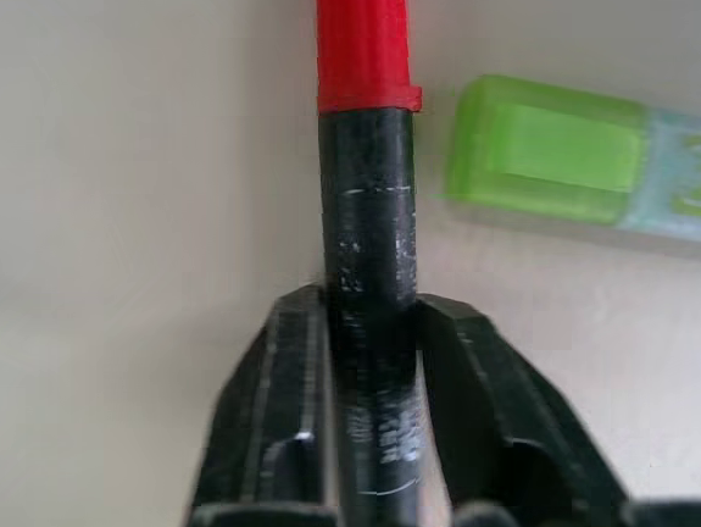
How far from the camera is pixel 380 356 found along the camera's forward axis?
93 millimetres

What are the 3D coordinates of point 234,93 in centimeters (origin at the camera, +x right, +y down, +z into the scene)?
(-2.3, -3.4, 9.5)

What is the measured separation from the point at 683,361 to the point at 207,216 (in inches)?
4.76

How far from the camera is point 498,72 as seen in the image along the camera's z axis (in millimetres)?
98

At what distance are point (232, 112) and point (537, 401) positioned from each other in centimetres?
7.6

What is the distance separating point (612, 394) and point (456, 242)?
59 millimetres

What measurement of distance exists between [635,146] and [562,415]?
5.8 centimetres

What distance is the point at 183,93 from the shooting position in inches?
3.69

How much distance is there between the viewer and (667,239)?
0.369 feet

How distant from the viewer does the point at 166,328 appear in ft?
0.337

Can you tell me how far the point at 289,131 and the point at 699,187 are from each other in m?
0.084

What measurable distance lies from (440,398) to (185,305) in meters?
0.056

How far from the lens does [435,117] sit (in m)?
0.097

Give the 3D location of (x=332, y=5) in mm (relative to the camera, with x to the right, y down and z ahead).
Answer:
(-3, -46, 84)

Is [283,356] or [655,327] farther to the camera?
[655,327]

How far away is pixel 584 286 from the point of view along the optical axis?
0.372ft

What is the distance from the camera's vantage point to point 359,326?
0.092 meters

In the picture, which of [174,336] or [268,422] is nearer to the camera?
[268,422]

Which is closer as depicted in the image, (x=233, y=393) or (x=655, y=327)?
(x=233, y=393)

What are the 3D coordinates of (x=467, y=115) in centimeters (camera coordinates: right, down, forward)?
(2.3, -2.9, 9.6)

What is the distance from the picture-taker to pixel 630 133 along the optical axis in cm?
9.4
